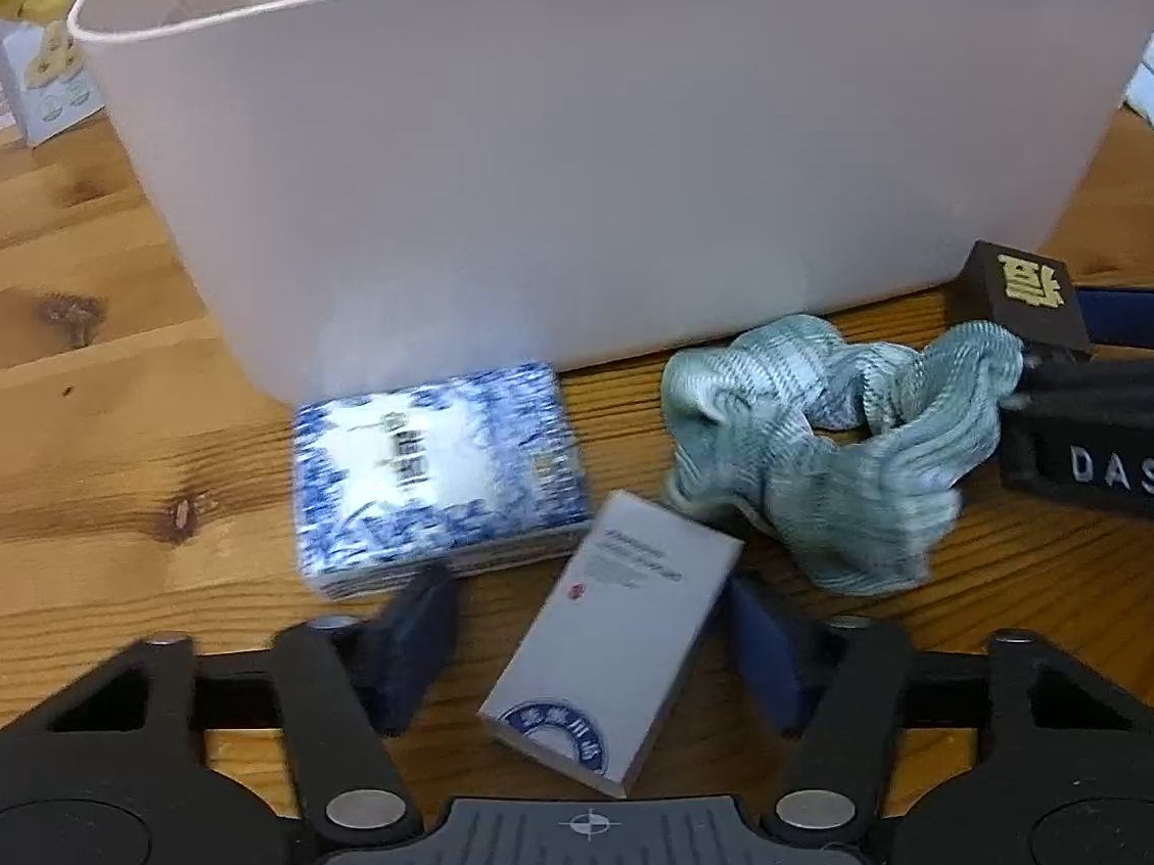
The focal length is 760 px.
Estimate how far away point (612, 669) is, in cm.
14.0
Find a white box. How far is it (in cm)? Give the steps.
Location: (592, 679)
Opposite edges: (542, 606), (682, 671)
Apparent span = √((682 - 542)² + (671 - 606)²) = 154 px
True span ≈ 3.0 cm
Depth = focal length · true span / apparent span = 760 · 3.0 / 154 = 14.8 cm
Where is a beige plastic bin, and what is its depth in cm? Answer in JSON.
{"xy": [563, 88], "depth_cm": 12.3}
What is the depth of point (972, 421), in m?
0.142
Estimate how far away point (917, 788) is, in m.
0.133
